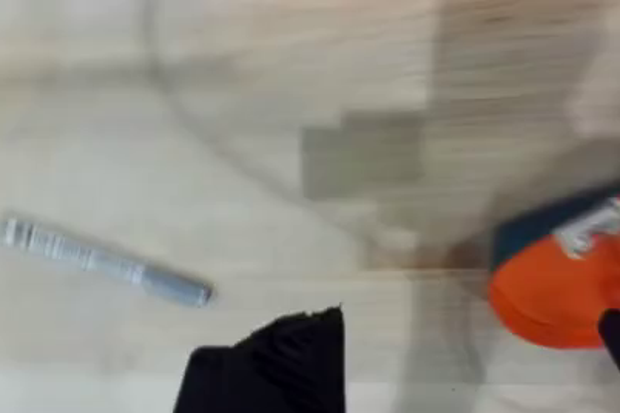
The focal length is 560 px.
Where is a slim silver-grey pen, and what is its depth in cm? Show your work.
Location: (34, 238)
Edges: (0, 226), (210, 296)
Size in pixels = sqrt((210 - 0)^2 + (296 - 226)^2) = 221 px
Physical size ≈ 14.4 cm
Distance = focal length * physical size / size in pixels = 560 * 14.4 / 221 = 36.5 cm
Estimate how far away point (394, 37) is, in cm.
30.6
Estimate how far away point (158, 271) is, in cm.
37.9
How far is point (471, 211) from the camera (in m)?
0.35
